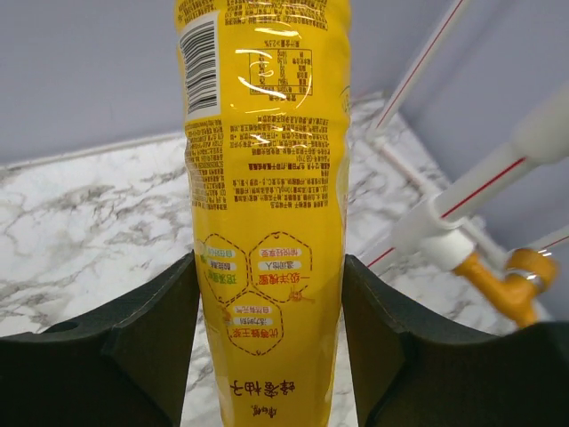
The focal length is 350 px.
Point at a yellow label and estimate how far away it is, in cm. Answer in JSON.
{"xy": [265, 64], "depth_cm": 10.5}
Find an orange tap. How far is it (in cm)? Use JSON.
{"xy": [530, 271], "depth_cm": 30.2}
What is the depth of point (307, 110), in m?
0.109
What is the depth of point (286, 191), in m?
0.109
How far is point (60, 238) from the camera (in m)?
0.508
